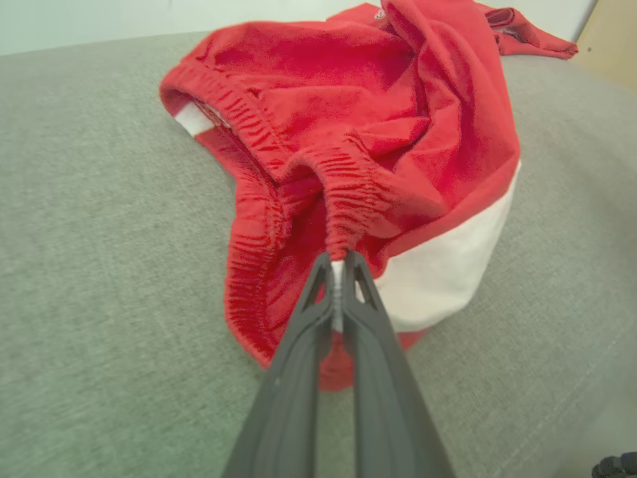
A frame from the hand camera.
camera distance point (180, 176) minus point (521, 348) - 2.7 cm
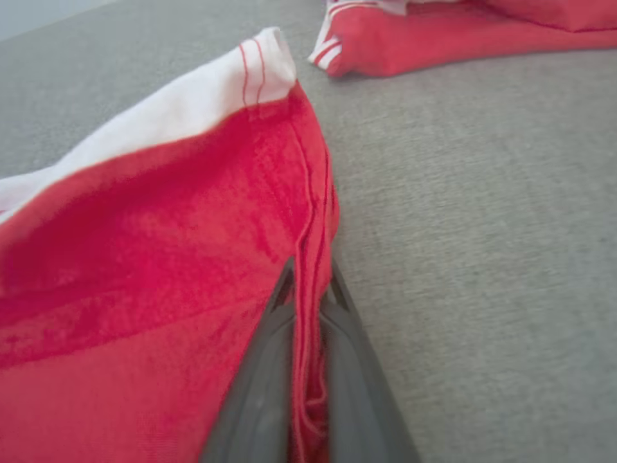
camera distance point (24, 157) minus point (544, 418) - 8.7 cm
